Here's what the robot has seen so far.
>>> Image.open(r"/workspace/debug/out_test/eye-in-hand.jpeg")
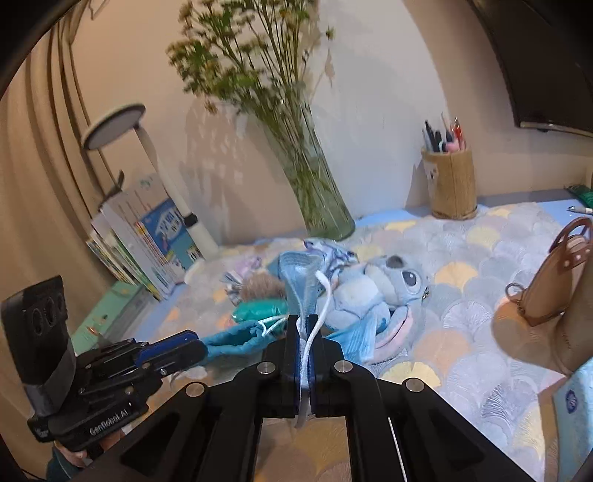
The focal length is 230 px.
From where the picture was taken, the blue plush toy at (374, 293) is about 222 millimetres away.
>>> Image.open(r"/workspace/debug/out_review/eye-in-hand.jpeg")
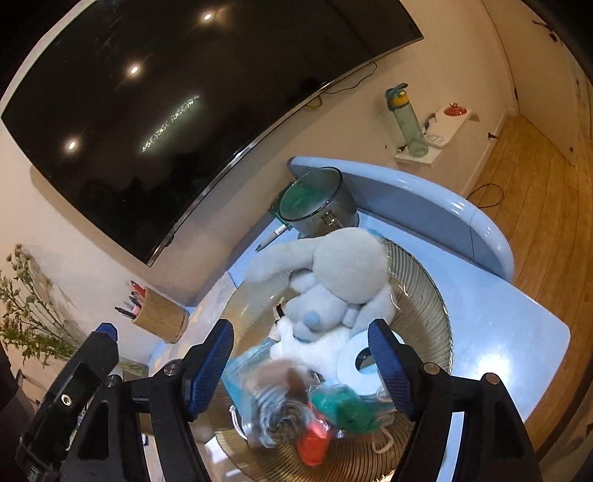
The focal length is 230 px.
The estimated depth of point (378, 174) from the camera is 259 millimetres.
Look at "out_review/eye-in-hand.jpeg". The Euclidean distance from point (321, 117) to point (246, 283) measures 456 millimetres.
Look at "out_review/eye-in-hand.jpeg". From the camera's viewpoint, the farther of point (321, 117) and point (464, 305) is point (321, 117).
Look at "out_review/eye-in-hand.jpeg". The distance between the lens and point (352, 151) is 583 millimetres.
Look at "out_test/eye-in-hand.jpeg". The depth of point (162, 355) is 132 millimetres.
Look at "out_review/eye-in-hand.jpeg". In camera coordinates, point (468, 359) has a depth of 162 millimetres.
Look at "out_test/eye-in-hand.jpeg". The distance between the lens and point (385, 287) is 218 millimetres.
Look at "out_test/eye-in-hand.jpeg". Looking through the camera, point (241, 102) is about 308 millimetres away.
